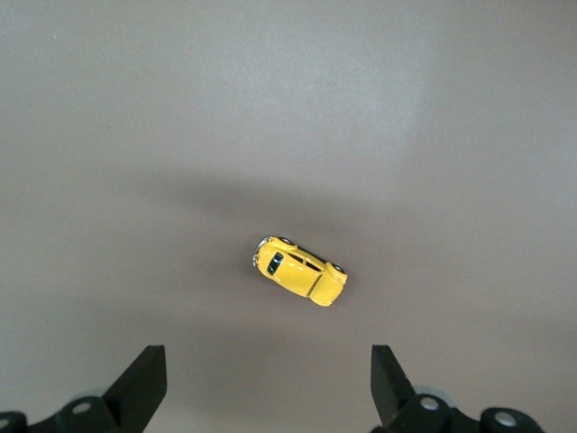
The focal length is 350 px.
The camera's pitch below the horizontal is 77°.
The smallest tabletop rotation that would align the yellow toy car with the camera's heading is 58°.
